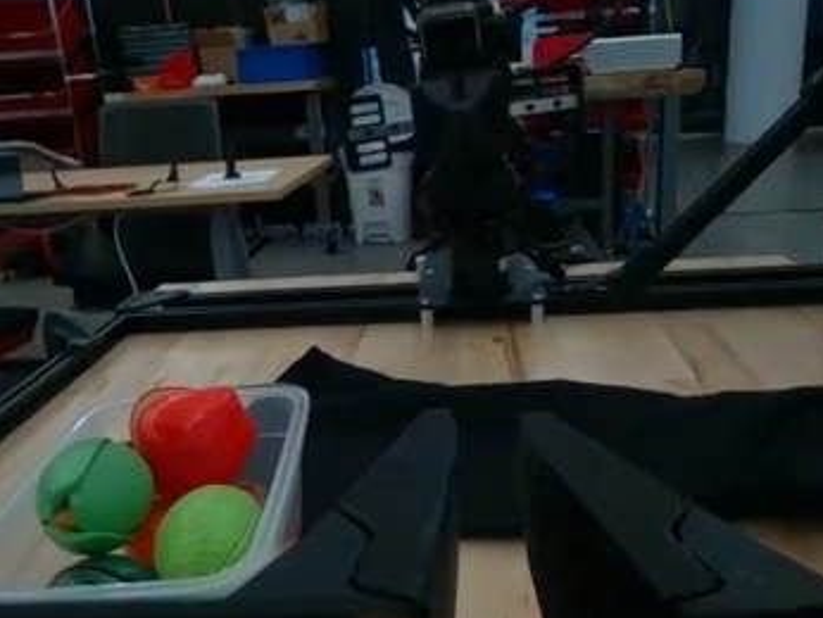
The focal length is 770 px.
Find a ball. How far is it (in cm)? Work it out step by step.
Location: (96, 478)
Endpoints: (66, 549), (120, 443)
Span in pixels = √((120 − 66)² + (549 − 443)²) = 119 px
True span ≈ 5.2 cm
Depth = focal length × true span / span in pixels = 770 × 5.2 / 119 = 33.6 cm
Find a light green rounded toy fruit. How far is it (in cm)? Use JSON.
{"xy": [208, 528], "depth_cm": 31.6}
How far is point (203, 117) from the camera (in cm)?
300.0
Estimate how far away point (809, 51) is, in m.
4.788
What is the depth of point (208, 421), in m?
0.385
